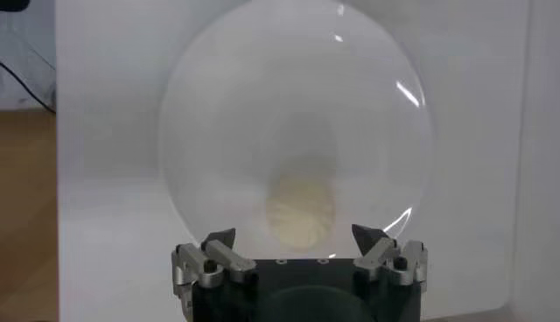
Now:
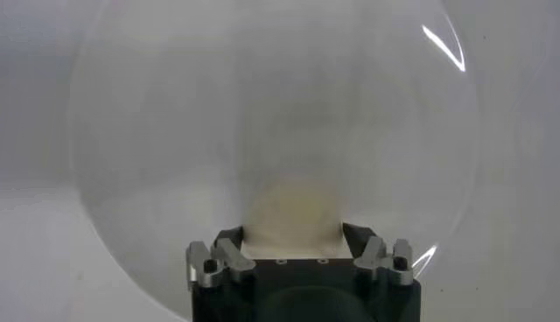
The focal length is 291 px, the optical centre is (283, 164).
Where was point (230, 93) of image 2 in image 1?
[264, 117]
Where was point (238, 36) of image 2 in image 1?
[273, 79]
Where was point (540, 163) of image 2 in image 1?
[479, 182]
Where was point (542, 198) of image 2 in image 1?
[481, 208]
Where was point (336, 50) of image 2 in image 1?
[338, 93]
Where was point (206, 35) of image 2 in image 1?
[251, 77]
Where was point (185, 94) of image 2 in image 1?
[234, 115]
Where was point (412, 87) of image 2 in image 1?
[388, 121]
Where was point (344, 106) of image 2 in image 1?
[341, 131]
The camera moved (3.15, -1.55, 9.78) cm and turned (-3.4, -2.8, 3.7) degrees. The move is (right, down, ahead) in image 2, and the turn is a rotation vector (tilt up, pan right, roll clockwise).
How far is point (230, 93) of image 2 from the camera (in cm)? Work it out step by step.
Same point in image 1: (264, 117)
Lens distortion: small
With the camera's turn undone = (264, 117) rotated by (3.4, 2.8, -3.7) degrees = (275, 100)
Shift in x = 275 - 230 = 45 px
Pixels from centre = 275 - 283 = -8 px
Depth = (focal length × move right - pixels from centre × move ahead) / shift = (291 × 3.15 - (-8) × 9.78) / 45 = (916.65 - (-78.24)) / 45 = 994.89 / 45 = 22.1 cm
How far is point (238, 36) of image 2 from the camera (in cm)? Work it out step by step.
Same point in image 1: (273, 79)
Lens distortion: small
With the camera's turn undone = (273, 79) rotated by (3.4, 2.8, -3.7) degrees = (281, 60)
Shift in x = 281 - 238 = 43 px
Pixels from centre = 281 - 283 = -2 px
Depth = (focal length × move right - pixels from centre × move ahead) / shift = (291 × 3.15 - (-2) × 9.78) / 43 = (916.65 - (-19.56)) / 43 = 936.21 / 43 = 21.8 cm
